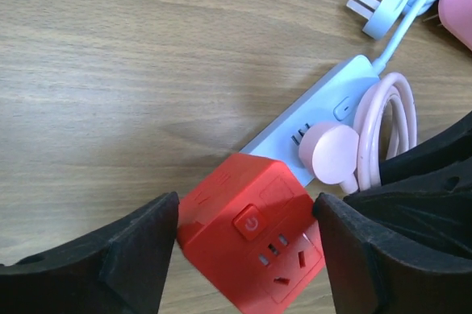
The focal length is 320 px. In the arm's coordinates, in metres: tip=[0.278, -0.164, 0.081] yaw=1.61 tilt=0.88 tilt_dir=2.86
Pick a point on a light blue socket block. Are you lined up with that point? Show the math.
Light blue socket block: pixel (332, 100)
Where the gripper would land if lowered straight down: (248, 199)
Gap right in the picture ≈ 0.075 m
Gap up in the picture ≈ 0.055 m
Picture right, in the arm's axes = (cos(yaw), sin(yaw)) = (cos(1.61), sin(1.61)) = (-0.039, 0.999)
Picture up, in the arm's axes = (-sin(yaw), cos(yaw)) = (-0.999, -0.039)
Move = gap right · picture right + gap up · picture up = 0.075 · (-0.039, 0.999) + 0.055 · (-0.999, -0.039) = (-0.058, 0.073) m
Target = tip + move = (0.278, -0.164) + (-0.058, 0.073) = (0.220, -0.091) m
Distance to move = √((-0.058)² + 0.073²) = 0.093 m
Lined up (within 0.02 m)? 0.093 ≥ 0.02, so no
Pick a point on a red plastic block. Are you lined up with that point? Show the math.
Red plastic block: pixel (248, 232)
Where the gripper would land if lowered straight down: (248, 199)
Gap right in the picture ≈ -0.005 m
Gap up in the picture ≈ -0.012 m
Picture right, in the arm's axes = (cos(yaw), sin(yaw)) = (cos(1.61), sin(1.61)) = (-0.039, 0.999)
Picture up, in the arm's axes = (-sin(yaw), cos(yaw)) = (-0.999, -0.039)
Move = gap right · picture right + gap up · picture up = -0.005 · (-0.039, 0.999) + (-0.012) · (-0.999, -0.039) = (0.012, -0.005) m
Target = tip + move = (0.278, -0.164) + (0.012, -0.005) = (0.290, -0.169) m
Distance to move = √(0.012² + (-0.005)²) = 0.013 m
Lined up (within 0.02 m)? 0.013 < 0.02, so yes
